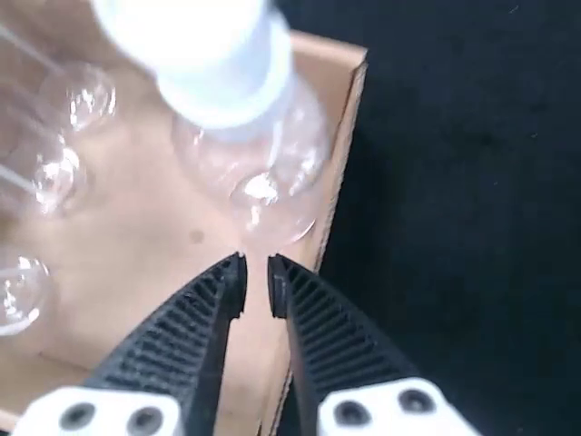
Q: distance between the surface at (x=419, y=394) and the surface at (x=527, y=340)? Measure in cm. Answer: 12.0 cm.
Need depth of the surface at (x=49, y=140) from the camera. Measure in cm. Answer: 21.2 cm.
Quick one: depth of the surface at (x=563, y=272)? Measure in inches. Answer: 7.1 in.
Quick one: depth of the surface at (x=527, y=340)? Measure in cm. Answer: 17.5 cm.
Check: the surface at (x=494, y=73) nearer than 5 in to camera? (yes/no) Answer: No.
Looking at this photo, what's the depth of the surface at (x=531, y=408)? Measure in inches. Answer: 6.7 in.
